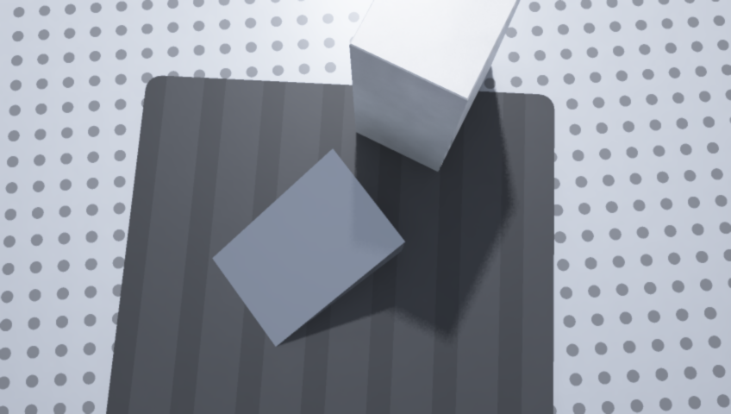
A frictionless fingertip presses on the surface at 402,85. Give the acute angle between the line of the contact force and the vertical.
About 90°.
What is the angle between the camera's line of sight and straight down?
About 11°.
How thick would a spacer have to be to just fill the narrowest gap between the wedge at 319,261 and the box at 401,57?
About 3 centimeters.
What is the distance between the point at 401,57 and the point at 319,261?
About 18 centimeters.
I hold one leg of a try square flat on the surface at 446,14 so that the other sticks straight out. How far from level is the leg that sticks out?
About 90°.
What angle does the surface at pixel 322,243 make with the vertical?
About 66°.
